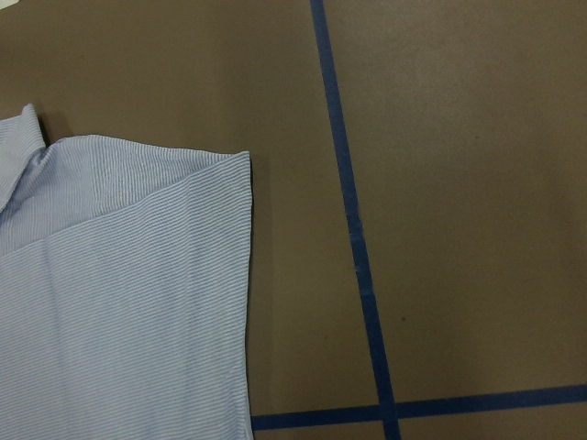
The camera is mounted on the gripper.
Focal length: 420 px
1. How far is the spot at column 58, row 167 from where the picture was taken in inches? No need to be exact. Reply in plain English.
Approximately 14 in.
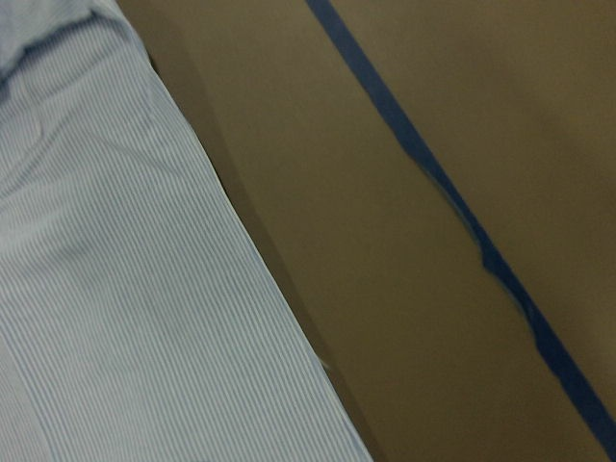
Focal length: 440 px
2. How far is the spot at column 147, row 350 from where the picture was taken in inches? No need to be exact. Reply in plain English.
Approximately 9 in.
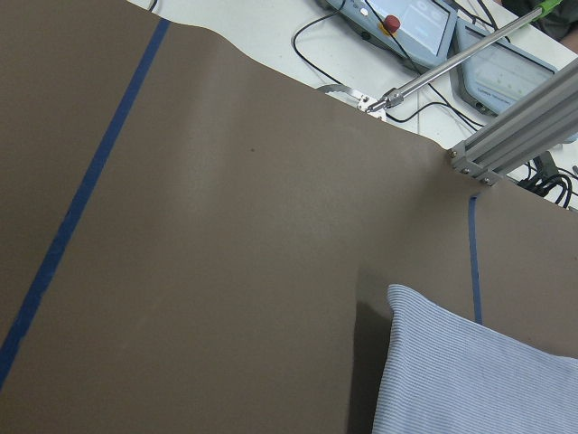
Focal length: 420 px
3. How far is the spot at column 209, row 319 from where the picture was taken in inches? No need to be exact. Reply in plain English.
Approximately 13 in.
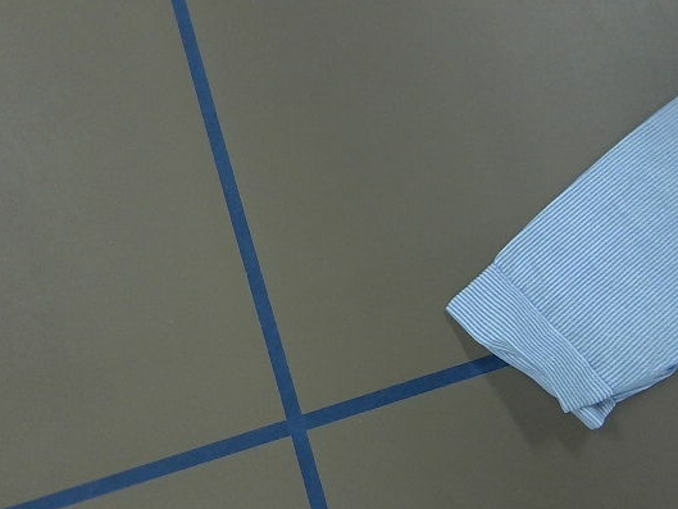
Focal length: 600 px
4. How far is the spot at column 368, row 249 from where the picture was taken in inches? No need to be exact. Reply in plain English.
Approximately 16 in.
